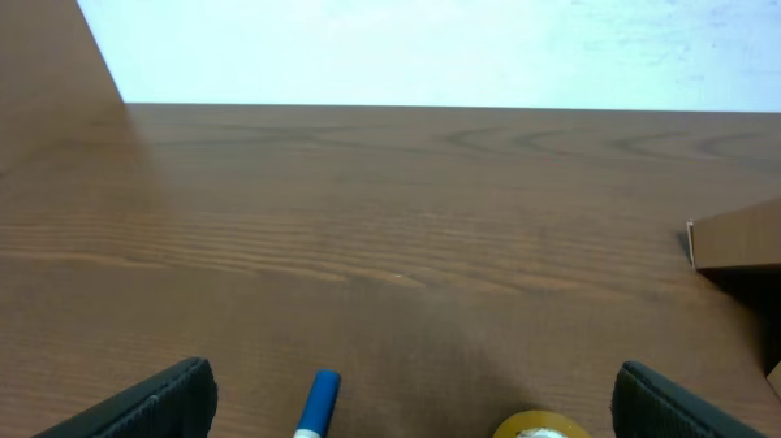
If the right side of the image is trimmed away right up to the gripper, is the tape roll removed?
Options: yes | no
yes
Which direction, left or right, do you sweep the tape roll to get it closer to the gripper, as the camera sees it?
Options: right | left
left
